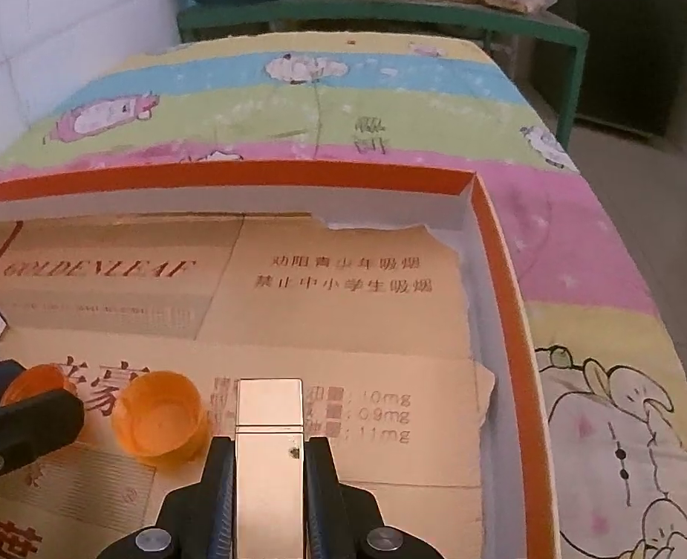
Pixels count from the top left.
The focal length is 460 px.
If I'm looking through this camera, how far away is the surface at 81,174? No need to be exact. The depth is 21 cm.
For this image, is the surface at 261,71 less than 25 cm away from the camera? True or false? False.
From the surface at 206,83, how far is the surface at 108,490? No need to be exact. That's roughly 39 cm.
